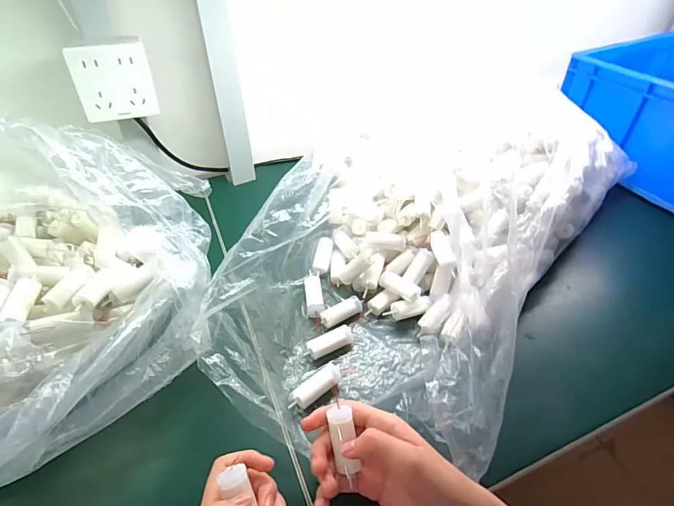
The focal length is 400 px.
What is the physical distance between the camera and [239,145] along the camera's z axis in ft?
2.147

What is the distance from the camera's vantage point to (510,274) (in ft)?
1.334

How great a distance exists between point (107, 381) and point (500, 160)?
0.504m

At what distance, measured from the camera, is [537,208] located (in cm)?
43.2

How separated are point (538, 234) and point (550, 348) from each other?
0.425 feet

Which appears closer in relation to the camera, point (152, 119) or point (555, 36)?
point (152, 119)

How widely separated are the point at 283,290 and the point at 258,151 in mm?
301

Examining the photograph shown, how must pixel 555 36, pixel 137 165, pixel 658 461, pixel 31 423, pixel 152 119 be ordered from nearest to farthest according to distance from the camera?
pixel 31 423
pixel 137 165
pixel 152 119
pixel 658 461
pixel 555 36

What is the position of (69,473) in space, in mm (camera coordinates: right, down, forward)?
(-244, 202, 368)

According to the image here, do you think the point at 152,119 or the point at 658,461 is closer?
the point at 152,119

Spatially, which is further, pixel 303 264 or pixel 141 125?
pixel 141 125

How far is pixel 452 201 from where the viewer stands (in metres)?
0.494

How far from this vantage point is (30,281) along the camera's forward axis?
386 millimetres

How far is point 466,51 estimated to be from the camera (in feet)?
4.723

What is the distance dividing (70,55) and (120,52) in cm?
5.3

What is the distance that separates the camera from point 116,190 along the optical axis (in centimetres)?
37.5

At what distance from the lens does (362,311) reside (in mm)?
479

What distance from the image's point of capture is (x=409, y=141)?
23.72 inches

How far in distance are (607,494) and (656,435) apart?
0.201 m

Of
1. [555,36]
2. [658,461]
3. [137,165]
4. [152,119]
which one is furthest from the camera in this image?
[555,36]

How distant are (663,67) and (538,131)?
517mm

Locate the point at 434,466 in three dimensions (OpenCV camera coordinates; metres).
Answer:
(0.069, 0.152, 0.286)

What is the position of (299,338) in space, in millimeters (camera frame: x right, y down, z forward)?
(-42, 96, 450)
